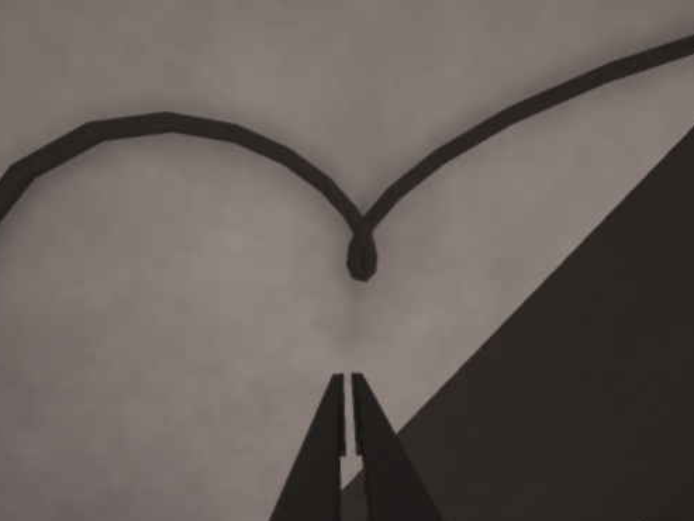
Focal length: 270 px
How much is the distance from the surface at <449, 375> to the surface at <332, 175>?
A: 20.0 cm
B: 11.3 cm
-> B
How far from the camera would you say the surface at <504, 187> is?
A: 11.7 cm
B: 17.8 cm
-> A
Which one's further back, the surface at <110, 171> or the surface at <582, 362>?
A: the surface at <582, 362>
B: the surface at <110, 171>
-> A
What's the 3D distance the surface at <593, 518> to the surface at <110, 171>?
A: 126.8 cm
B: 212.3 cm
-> B
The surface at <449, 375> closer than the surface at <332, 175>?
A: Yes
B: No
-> B
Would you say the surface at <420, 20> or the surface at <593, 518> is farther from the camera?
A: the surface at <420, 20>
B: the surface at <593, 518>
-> B
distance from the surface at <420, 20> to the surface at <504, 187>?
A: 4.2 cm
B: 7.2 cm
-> B
